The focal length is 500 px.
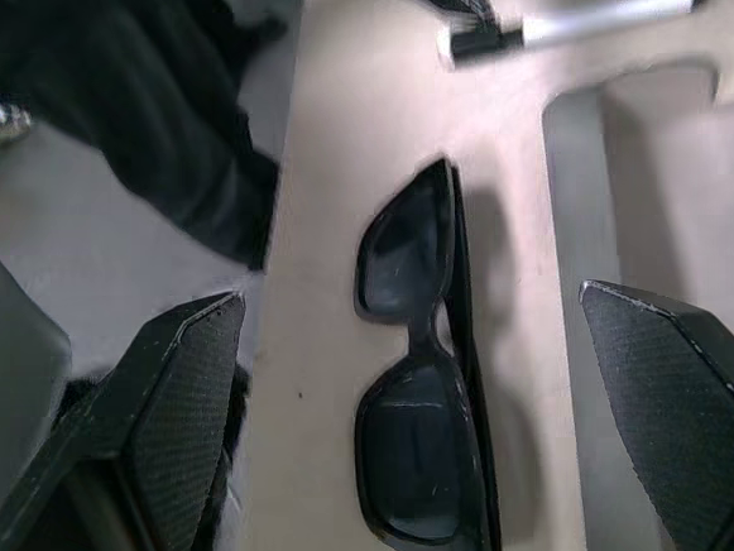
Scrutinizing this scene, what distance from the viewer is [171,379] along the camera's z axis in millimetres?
66

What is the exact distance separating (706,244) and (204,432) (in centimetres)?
13.8

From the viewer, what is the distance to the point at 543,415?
14.1cm

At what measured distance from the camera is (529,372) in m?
0.15

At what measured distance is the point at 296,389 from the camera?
0.612 ft

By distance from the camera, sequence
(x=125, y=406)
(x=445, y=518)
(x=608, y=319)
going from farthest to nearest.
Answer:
1. (x=445, y=518)
2. (x=608, y=319)
3. (x=125, y=406)

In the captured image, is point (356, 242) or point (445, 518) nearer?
point (445, 518)

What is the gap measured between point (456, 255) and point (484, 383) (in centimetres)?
4.0

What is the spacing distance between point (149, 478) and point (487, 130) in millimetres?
178

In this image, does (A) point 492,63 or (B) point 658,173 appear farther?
(A) point 492,63

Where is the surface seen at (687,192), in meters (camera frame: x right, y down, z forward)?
(0.094, -0.024, 0.146)

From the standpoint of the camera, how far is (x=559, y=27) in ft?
0.65

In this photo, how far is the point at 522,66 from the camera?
0.21 metres

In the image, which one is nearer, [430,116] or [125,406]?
[125,406]

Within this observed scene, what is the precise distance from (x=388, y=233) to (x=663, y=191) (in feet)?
0.28

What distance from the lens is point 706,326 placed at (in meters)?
0.07

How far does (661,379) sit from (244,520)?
0.477 ft

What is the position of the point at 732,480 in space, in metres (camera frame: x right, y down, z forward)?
(0.045, 0.025, 0.060)

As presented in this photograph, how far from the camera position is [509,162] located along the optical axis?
0.614ft

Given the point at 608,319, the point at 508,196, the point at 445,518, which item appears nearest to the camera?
the point at 608,319

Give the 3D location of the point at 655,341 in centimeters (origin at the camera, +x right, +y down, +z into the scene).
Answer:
(4.4, 1.0, 7.6)

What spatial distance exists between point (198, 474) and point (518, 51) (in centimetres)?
20.0

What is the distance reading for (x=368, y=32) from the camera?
0.850ft
